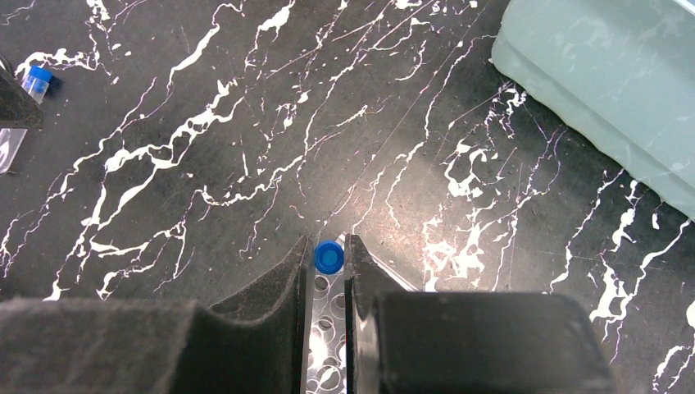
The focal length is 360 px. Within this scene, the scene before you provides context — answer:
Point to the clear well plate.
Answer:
(325, 328)

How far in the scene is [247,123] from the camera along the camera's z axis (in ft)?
0.874

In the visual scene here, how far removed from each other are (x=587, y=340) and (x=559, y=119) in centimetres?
28.0

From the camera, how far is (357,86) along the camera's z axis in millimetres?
269

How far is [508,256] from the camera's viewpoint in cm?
25.1

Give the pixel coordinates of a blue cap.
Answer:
(329, 257)

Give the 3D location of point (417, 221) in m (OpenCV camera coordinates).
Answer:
(0.050, 0.015, 0.255)

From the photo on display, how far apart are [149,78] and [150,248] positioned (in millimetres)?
130

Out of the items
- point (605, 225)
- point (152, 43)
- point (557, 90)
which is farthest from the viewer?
point (152, 43)

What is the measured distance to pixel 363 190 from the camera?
259 millimetres

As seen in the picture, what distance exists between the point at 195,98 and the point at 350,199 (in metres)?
0.142

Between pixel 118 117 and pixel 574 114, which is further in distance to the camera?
pixel 118 117

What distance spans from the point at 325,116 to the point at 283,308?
0.211 m

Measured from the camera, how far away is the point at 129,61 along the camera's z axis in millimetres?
274

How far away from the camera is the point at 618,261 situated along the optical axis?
0.819ft

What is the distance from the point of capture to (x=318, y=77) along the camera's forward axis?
0.271m

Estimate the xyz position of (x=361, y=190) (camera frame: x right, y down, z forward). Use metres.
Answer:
(0.010, -0.007, 0.259)

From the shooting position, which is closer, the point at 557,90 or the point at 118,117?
the point at 557,90

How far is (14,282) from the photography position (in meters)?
0.253
